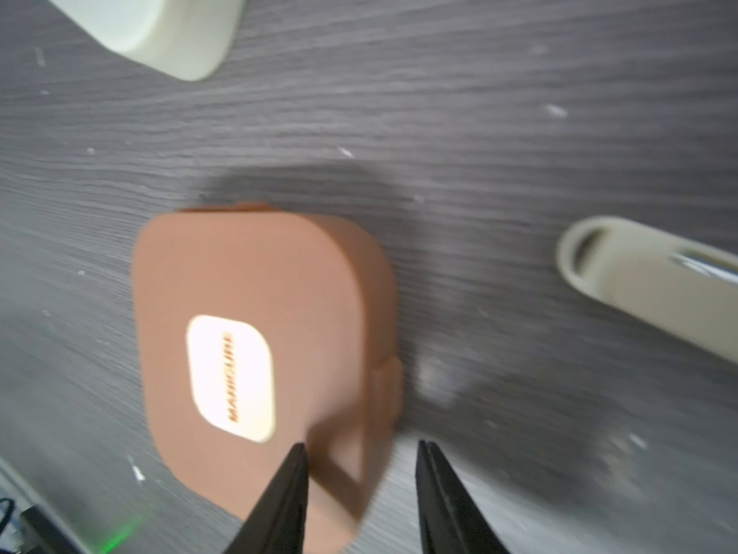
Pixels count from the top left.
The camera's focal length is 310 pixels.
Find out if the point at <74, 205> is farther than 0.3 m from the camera No
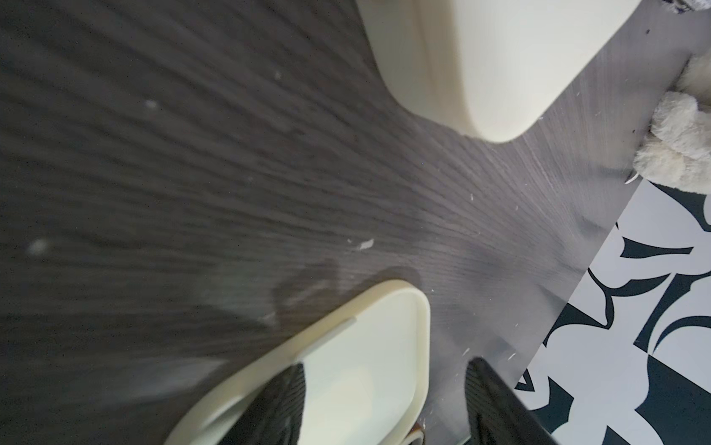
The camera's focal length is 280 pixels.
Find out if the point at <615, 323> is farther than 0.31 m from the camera Yes
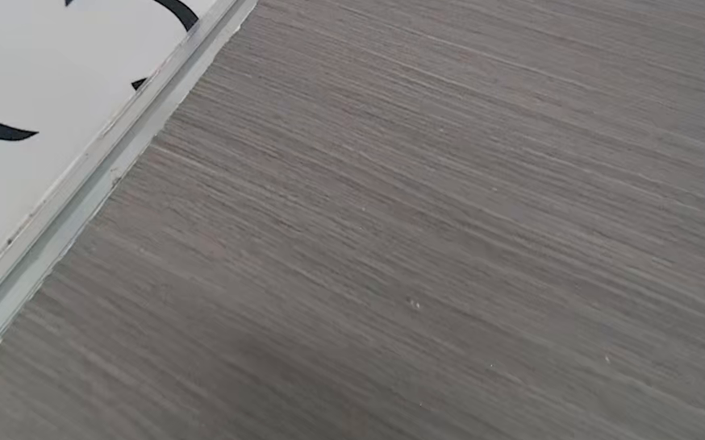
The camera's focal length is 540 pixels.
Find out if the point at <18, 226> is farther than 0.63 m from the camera No
